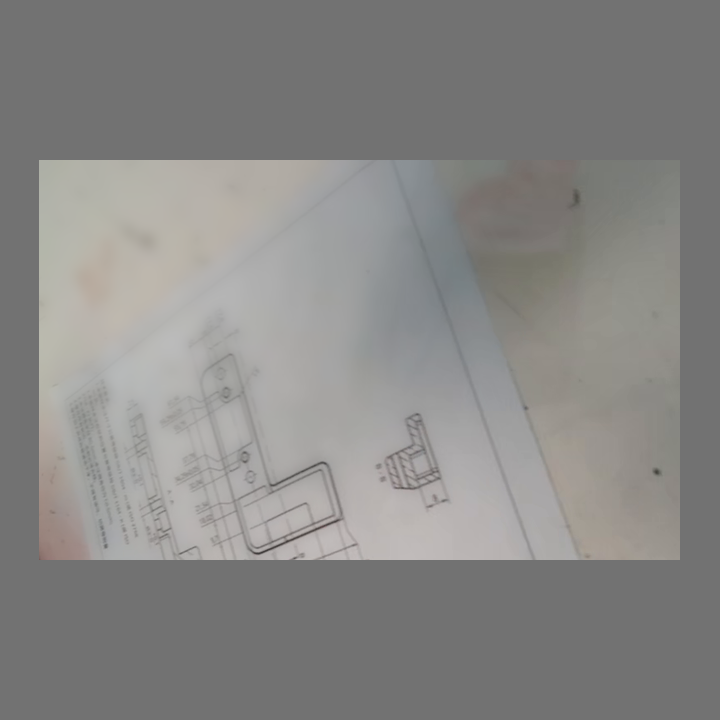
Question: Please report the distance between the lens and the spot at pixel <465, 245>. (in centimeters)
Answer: About 17.4 centimetres from the camera.

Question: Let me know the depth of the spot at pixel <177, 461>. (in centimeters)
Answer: Maybe 23.2 centimetres.

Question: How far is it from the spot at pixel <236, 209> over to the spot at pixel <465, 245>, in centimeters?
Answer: Somewhere around 9.7 centimetres.

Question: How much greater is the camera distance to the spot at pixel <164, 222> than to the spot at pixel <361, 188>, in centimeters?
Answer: Just about 5.1 centimetres.

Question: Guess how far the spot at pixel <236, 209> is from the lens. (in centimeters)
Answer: Maybe 22.7 centimetres.

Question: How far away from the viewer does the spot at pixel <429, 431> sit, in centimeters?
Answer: The depth is 17.3 centimetres.

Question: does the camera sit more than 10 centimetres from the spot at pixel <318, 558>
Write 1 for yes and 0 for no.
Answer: 1

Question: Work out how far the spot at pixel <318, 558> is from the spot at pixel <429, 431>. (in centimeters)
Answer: About 6.0 centimetres, straight-line.

